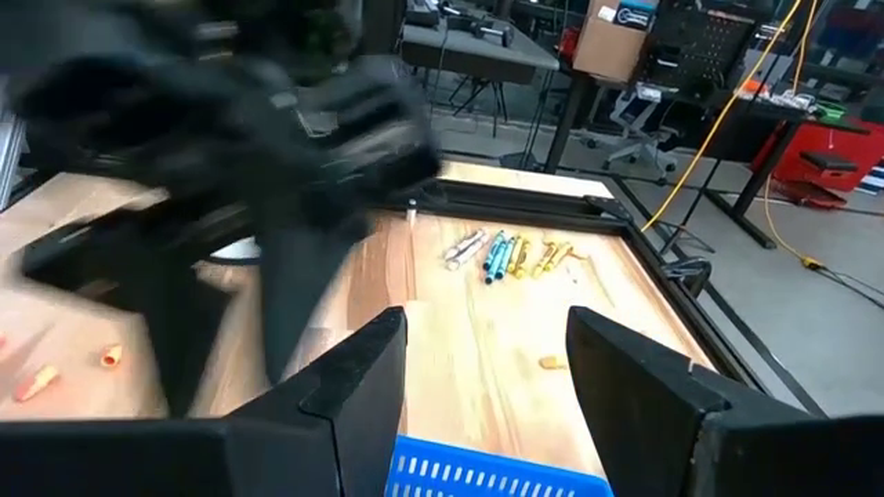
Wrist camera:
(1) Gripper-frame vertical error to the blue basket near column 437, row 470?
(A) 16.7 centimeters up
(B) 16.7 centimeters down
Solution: B
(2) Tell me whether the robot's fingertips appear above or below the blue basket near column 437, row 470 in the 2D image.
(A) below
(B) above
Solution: B
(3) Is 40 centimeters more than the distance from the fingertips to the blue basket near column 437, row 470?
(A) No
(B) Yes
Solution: B
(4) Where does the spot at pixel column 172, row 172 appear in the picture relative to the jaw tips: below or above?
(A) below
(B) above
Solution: B
